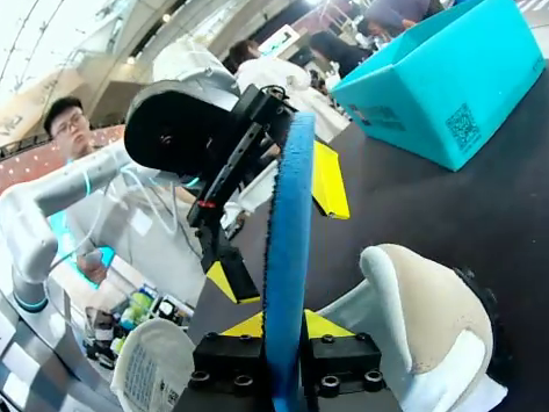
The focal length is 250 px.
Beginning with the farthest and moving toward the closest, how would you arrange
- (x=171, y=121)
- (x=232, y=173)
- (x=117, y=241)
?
(x=117, y=241) → (x=232, y=173) → (x=171, y=121)

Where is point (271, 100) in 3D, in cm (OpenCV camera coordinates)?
(-0.3, -6.9, 14.8)

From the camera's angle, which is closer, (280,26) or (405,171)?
(405,171)

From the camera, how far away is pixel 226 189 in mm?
201

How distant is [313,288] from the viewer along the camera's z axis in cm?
29.7

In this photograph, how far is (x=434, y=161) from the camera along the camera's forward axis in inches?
10.56

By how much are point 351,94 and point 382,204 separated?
0.21 metres

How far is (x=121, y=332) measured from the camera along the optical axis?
1643 mm

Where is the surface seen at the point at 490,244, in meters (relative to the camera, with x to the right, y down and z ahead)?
(0.173, 0.028, 0.138)

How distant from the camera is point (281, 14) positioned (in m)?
4.98

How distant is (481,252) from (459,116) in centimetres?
15.1

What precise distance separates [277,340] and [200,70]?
24.6 cm

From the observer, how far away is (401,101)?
23.3 cm

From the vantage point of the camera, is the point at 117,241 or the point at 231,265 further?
the point at 117,241

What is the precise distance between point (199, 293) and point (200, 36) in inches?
259.97

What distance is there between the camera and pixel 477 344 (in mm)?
55

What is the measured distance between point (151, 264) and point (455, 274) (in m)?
0.95

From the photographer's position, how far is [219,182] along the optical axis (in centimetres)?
19.5

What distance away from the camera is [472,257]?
14.7 centimetres

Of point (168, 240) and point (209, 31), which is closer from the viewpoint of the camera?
point (168, 240)

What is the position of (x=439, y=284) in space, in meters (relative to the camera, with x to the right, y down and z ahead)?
(0.060, 0.028, 0.071)

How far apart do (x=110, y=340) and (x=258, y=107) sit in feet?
7.86

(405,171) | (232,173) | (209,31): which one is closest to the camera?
(232,173)
